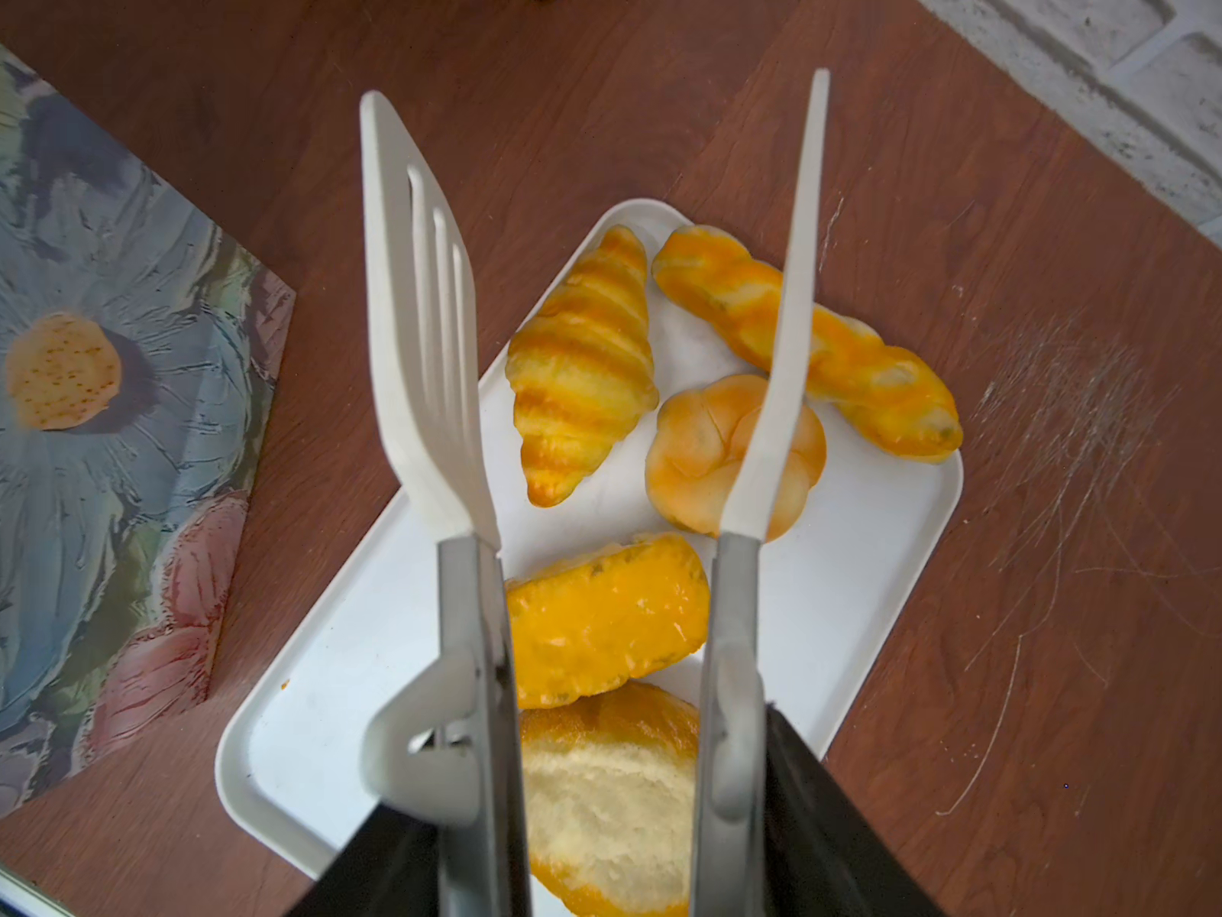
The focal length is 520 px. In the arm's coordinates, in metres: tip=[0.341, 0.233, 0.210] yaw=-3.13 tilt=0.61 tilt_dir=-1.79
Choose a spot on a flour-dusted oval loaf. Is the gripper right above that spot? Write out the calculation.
Flour-dusted oval loaf: pixel (605, 801)
Spot straight below the gripper: (568, 609)
Offset right in the image ≈ 0.017 m
Offset up in the image ≈ -0.077 m
Image right, in the arm's axes = (cos(yaw), sin(yaw)) = (cos(-3.13), sin(-3.13)) = (-1.000, -0.012)
Image up, in the arm's axes = (-sin(yaw), cos(yaw)) = (0.012, -1.000)
Move = offset right * image right + offset up * image up = 0.017 * (-1.000, -0.012) + (-0.077) * (0.012, -1.000) = (-0.018, 0.077) m
Goal = tip + move = (0.341, 0.233) + (-0.018, 0.077) = (0.323, 0.310) m
Distance to move = sqrt((-0.018)^2 + 0.077^2) = 0.079 m
Lined up (within 0.02 m)? 0.079 >= 0.02, so no
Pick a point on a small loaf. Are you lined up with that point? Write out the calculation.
Small loaf: pixel (605, 620)
Spot straight below the gripper: (568, 609)
Offset right in the image ≈ 0.017 m
Offset up in the image ≈ -0.005 m
Image right, in the arm's axes = (cos(yaw), sin(yaw)) = (cos(-3.13), sin(-3.13)) = (-1.000, -0.012)
Image up, in the arm's axes = (-sin(yaw), cos(yaw)) = (0.012, -1.000)
Move = offset right * image right + offset up * image up = 0.017 * (-1.000, -0.012) + (-0.005) * (0.012, -1.000) = (-0.017, 0.005) m
Goal = tip + move = (0.341, 0.233) + (-0.017, 0.005) = (0.324, 0.238) m
Distance to move = sqrt((-0.017)^2 + 0.005^2) = 0.018 m
Lined up (within 0.02 m)? 0.018 < 0.02, so yes
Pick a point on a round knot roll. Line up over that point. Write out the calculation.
Round knot roll: pixel (693, 453)
Spot straight below the gripper: (568, 609)
Offset right in the image ≈ 0.065 m
Offset up in the image ≈ 0.071 m
Image right, in the arm's axes = (cos(yaw), sin(yaw)) = (cos(-3.13), sin(-3.13)) = (-1.000, -0.012)
Image up, in the arm's axes = (-sin(yaw), cos(yaw)) = (0.012, -1.000)
Move = offset right * image right + offset up * image up = 0.065 * (-1.000, -0.012) + 0.071 * (0.012, -1.000) = (-0.064, -0.072) m
Goal = tip + move = (0.341, 0.233) + (-0.064, -0.072) = (0.277, 0.161) m
Distance to move = sqrt((-0.064)^2 + (-0.072)^2) = 0.096 m
Lined up to begin with (within 0.02 m)? 0.096 >= 0.02, so no
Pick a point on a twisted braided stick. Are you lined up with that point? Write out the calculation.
Twisted braided stick: pixel (868, 373)
Spot straight below the gripper: (568, 609)
Offset right in the image ≈ 0.162 m
Offset up in the image ≈ 0.113 m
Image right, in the arm's axes = (cos(yaw), sin(yaw)) = (cos(-3.13), sin(-3.13)) = (-1.000, -0.012)
Image up, in the arm's axes = (-sin(yaw), cos(yaw)) = (0.012, -1.000)
Move = offset right * image right + offset up * image up = 0.162 * (-1.000, -0.012) + 0.113 * (0.012, -1.000) = (-0.161, -0.115) m
Goal = tip + move = (0.341, 0.233) + (-0.161, -0.115) = (0.180, 0.118) m
Distance to move = sqrt((-0.161)^2 + (-0.115)^2) = 0.198 m
Lined up (within 0.02 m)? 0.198 >= 0.02, so no
